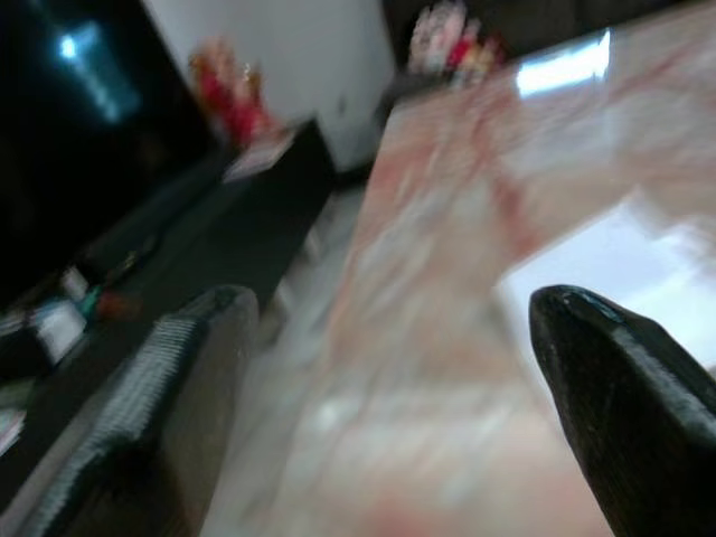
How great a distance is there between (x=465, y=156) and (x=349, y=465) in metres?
0.400

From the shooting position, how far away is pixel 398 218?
0.458m

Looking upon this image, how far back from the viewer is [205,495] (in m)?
0.072

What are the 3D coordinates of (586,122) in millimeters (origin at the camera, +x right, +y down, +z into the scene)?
(248, -157, 495)

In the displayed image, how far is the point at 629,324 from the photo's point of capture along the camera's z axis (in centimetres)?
7.5

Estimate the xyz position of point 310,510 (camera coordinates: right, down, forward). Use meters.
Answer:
(-0.025, 0.122, 0.224)

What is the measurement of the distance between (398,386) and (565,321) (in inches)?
7.71

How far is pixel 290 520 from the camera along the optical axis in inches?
8.80

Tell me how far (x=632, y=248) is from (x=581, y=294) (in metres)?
0.198

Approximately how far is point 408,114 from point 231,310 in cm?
75.9

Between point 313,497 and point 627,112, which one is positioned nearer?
point 313,497

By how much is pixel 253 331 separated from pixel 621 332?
0.246 feet

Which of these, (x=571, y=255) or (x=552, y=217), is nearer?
(x=571, y=255)

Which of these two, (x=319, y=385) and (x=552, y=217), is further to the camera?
(x=552, y=217)

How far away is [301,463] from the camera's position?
0.250 meters

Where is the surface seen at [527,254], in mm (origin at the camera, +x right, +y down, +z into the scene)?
(124, -8, 337)

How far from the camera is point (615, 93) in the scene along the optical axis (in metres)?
0.535

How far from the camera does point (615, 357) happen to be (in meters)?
0.071

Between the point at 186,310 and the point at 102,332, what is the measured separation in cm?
95.9

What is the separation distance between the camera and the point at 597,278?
257 mm

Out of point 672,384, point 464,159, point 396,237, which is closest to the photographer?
point 672,384

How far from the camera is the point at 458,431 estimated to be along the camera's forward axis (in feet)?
0.762

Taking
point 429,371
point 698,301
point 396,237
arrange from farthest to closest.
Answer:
point 396,237, point 429,371, point 698,301
